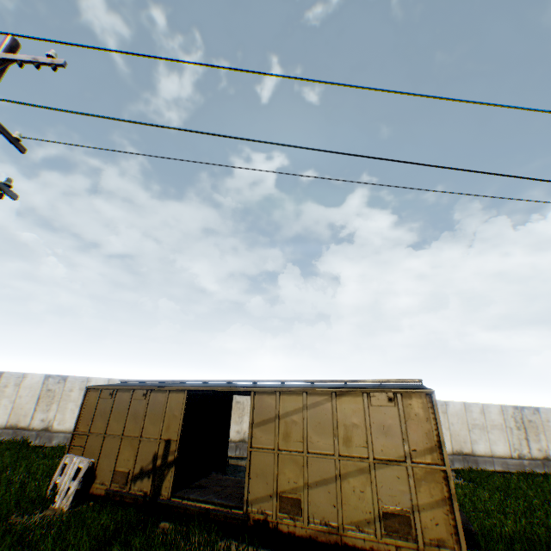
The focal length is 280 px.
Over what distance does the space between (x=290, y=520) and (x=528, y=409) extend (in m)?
19.1

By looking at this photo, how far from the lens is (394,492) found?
6.54m

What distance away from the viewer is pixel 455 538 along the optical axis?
5.86m

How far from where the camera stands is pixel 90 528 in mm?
7320

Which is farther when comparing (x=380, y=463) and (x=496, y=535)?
(x=496, y=535)

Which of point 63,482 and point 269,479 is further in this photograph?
point 63,482

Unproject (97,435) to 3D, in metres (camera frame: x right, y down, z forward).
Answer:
(-6.65, 5.97, 10.30)

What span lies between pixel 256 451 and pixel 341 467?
7.98ft

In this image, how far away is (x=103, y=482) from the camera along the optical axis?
9.45 metres

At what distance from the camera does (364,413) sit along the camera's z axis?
293 inches

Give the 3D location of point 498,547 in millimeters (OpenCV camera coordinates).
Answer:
(6149, 7475, 7582)

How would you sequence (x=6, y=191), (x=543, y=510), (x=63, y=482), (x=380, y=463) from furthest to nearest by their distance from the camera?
(x=543, y=510) > (x=63, y=482) > (x=380, y=463) > (x=6, y=191)

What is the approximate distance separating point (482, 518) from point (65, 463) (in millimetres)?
14831

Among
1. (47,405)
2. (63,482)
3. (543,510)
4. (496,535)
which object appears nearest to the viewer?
(496,535)

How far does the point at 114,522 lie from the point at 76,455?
4058 millimetres

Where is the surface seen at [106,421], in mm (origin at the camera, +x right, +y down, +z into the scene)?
(-6438, 5553, 10484)

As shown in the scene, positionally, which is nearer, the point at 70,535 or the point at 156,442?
the point at 70,535

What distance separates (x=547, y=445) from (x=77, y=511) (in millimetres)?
24459

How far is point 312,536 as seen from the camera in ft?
22.1

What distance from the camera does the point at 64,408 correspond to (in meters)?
15.9

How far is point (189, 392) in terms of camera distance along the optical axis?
42.8 ft

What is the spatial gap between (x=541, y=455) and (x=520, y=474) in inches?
139

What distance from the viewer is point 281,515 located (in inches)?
283
